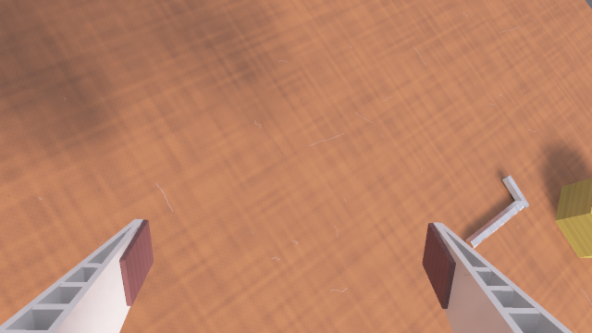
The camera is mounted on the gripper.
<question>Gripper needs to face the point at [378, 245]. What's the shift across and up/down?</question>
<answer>Right by 3.8 centimeters, down by 4.0 centimeters.</answer>
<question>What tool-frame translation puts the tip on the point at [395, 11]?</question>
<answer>Right by 5.7 centimeters, up by 5.0 centimeters, forward by 14.9 centimeters.</answer>
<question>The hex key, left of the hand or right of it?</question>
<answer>Right.</answer>
